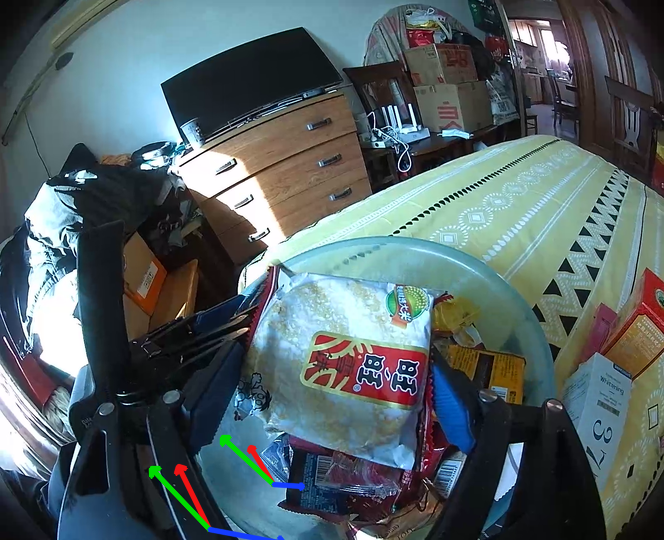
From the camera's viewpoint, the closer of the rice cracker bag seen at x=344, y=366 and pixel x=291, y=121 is the rice cracker bag seen at x=344, y=366.
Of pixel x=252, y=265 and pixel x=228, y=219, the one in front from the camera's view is pixel x=252, y=265.
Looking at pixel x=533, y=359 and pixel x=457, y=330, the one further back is pixel x=457, y=330.
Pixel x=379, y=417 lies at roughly 0.085 metres from the camera.
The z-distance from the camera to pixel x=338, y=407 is 0.090 metres.
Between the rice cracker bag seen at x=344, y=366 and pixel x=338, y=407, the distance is 0.017 metres.
